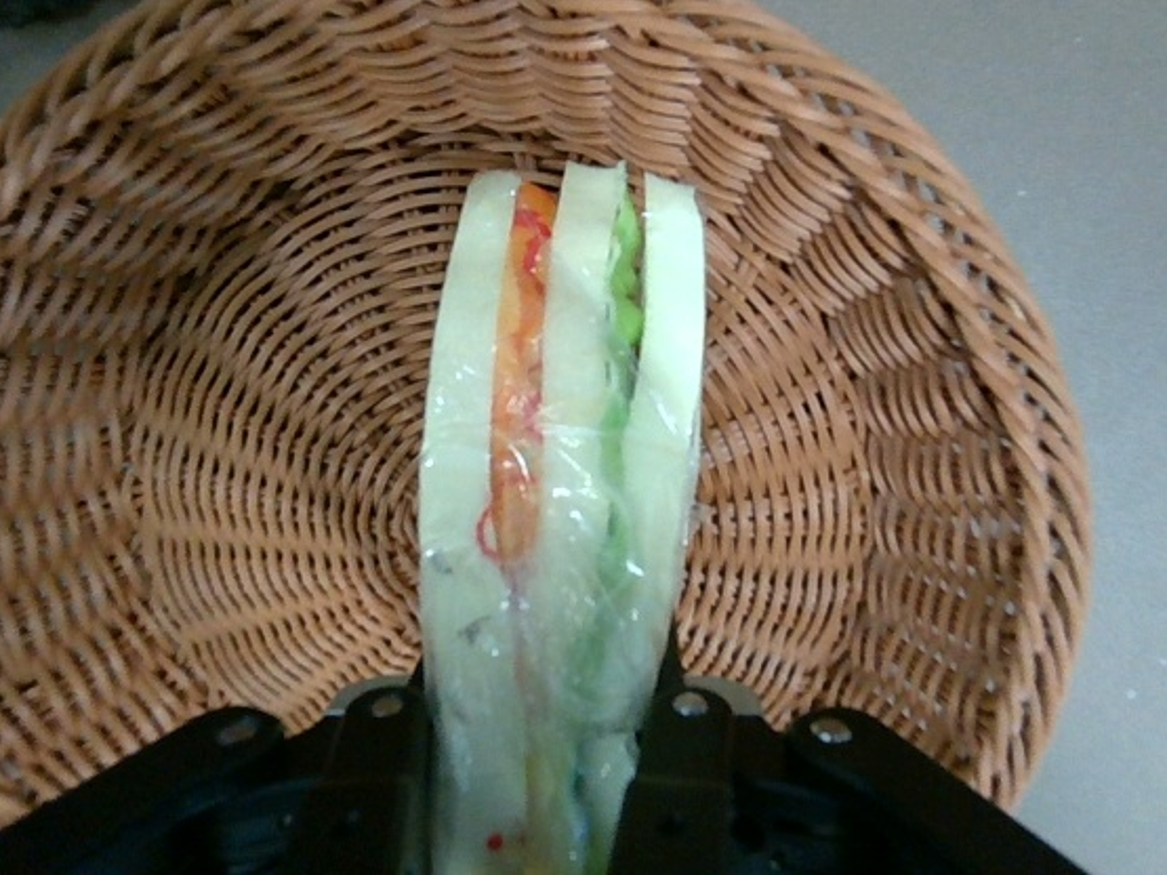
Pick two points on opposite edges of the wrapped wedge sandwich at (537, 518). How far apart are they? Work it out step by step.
Real span ≈ 4.3 cm
Endpoints: (419, 513), (688, 525)
Span in pixels = √((688 - 419)² + (525 - 513)²) = 269 px
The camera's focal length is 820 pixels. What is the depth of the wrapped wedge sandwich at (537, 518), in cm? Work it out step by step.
Distance = focal length × real span / span in pixels = 820 × 4.3 / 269 = 13.1 cm
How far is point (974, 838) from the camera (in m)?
0.09
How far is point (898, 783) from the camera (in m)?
0.10
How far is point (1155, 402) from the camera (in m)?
0.23
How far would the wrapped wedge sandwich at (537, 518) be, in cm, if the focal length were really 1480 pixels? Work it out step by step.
Distance = focal length × real span / span in pixels = 1480 × 4.3 / 269 = 23.7 cm
